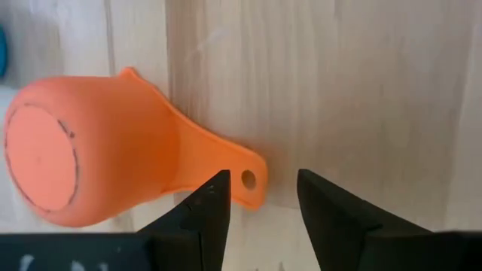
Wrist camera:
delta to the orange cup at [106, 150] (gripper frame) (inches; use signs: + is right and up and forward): (-3, 0, 0)
